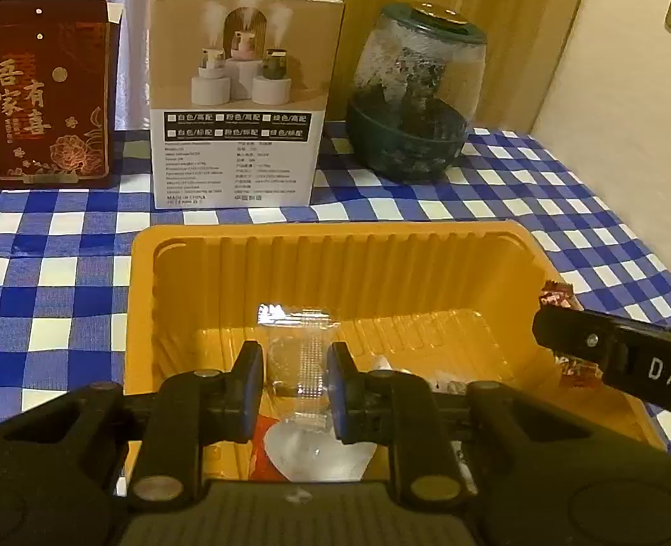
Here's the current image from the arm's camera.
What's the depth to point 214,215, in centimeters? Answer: 38.1 cm
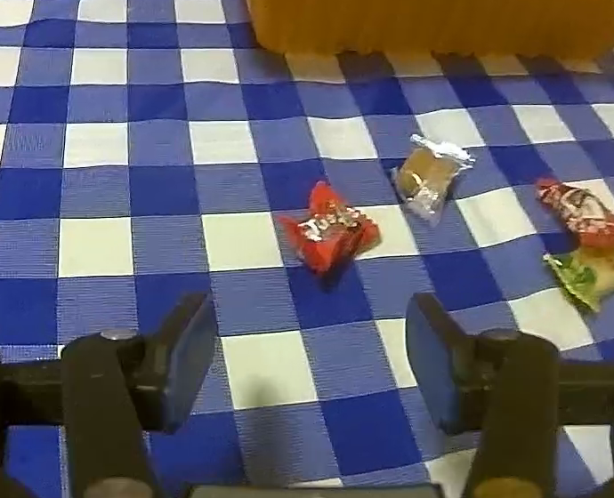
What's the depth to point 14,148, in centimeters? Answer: 26.5 cm
